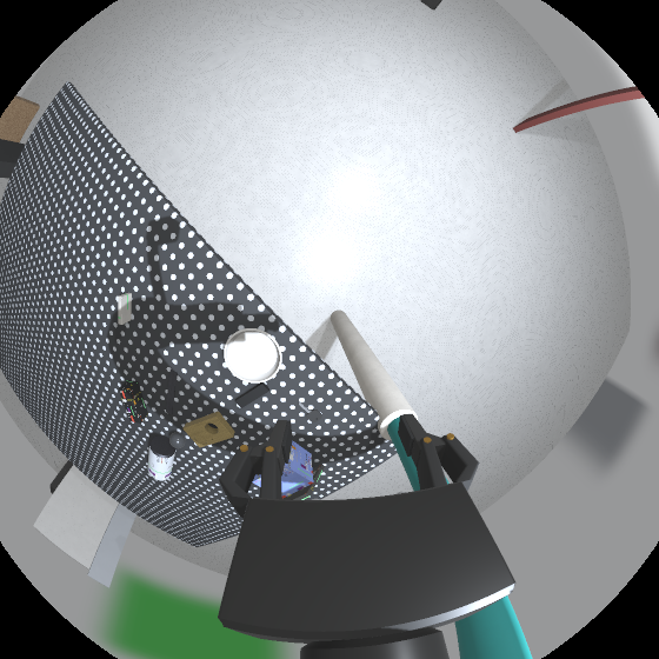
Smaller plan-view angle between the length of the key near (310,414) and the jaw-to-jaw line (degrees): 53
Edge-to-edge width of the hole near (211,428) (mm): 31
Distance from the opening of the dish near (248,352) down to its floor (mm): 13
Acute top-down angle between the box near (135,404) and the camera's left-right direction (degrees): 86
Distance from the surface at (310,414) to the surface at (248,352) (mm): 176
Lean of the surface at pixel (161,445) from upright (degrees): 0
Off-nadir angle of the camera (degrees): 19
